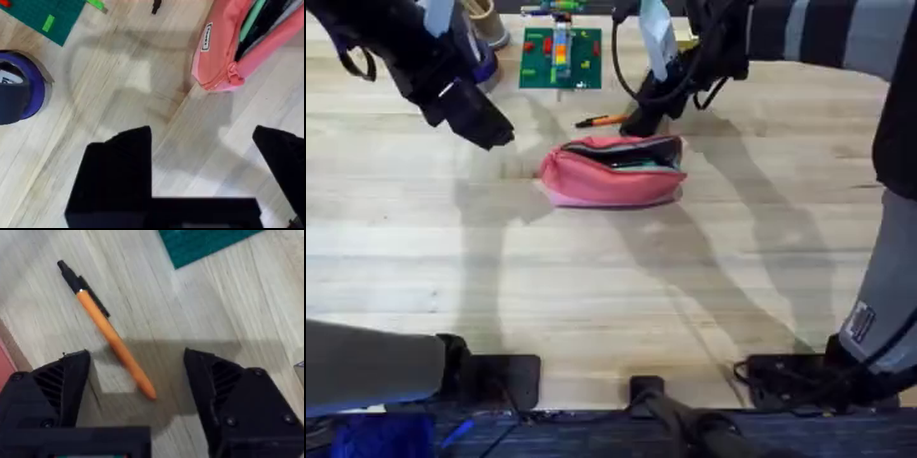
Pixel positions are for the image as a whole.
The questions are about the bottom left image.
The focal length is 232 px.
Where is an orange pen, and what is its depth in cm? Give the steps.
Position in the image: (107, 331)
Edge pixels: (62, 259), (155, 398)
Size in the image = sqrt((155 - 62)^2 + (398 - 259)^2) = 167 px
Real size ≈ 14.9 cm
Distance = focal length * real size / size in the image = 232 * 14.9 / 167 = 20.7 cm
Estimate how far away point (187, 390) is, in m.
0.208
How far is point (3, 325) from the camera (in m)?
0.214
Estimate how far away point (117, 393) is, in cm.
21.0
